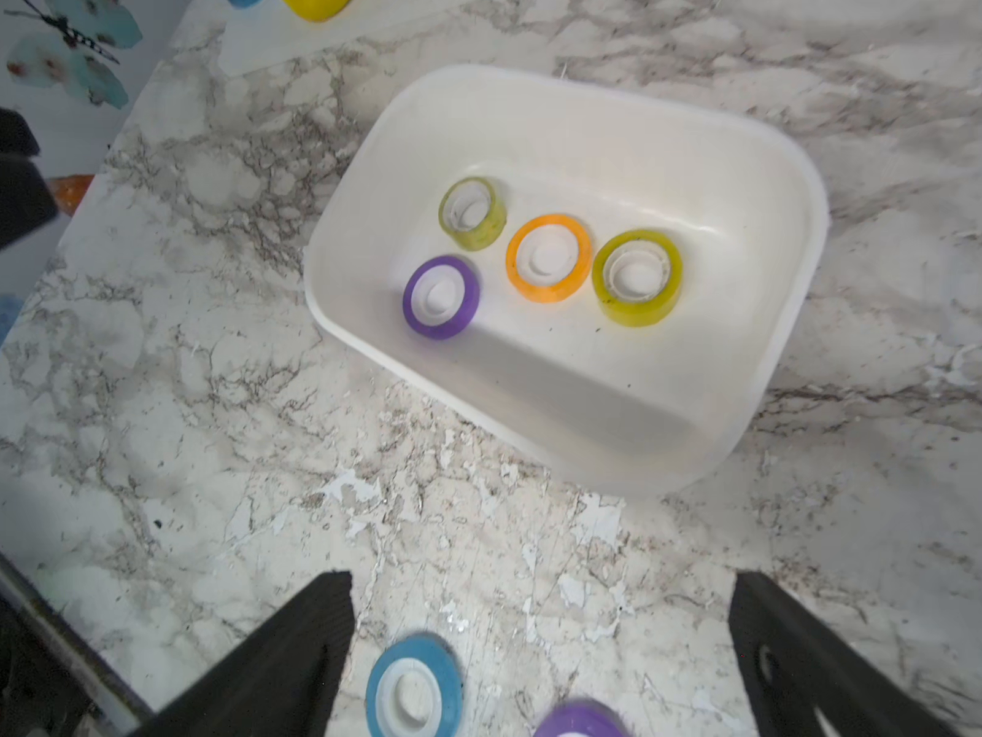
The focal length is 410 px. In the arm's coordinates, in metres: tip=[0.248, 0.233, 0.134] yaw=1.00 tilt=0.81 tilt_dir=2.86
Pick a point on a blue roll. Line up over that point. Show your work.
Blue roll: pixel (418, 656)
Where the gripper would land: (604, 547)
Gap right in the picture ≈ -0.100 m
Gap up in the picture ≈ -0.053 m
Picture right, in the arm's axes = (cos(yaw), sin(yaw)) = (cos(1.00), sin(1.00)) = (0.540, 0.841)
Picture up, in the arm's axes = (-sin(yaw), cos(yaw)) = (-0.841, 0.540)
Move = gap right × picture right + gap up × picture up = -0.100 × (0.540, 0.841) + (-0.053) × (-0.841, 0.540) = (-0.009, -0.113) m
Target = tip + move = (0.248, 0.233) + (-0.009, -0.113) = (0.239, 0.120) m
Length of the move = √((-0.009)² + (-0.113)²) = 0.113 m
Lined up already (within 0.02 m)? 0.113 ≥ 0.02, so no
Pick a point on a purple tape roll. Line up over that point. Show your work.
Purple tape roll: pixel (442, 300)
Where the gripper would land: (604, 547)
Gap right in the picture ≈ -0.100 m
Gap up in the picture ≈ 0.141 m
Picture right, in the arm's axes = (cos(yaw), sin(yaw)) = (cos(1.00), sin(1.00)) = (0.540, 0.841)
Picture up, in the arm's axes = (-sin(yaw), cos(yaw)) = (-0.841, 0.540)
Move = gap right × picture right + gap up × picture up = -0.100 × (0.540, 0.841) + 0.141 × (-0.841, 0.540) = (-0.173, -0.008) m
Target = tip + move = (0.248, 0.233) + (-0.173, -0.008) = (0.075, 0.225) m
Length of the move = √((-0.173)² + (-0.008)²) = 0.173 m
Lined up already (within 0.02 m)? 0.173 ≥ 0.02, so no
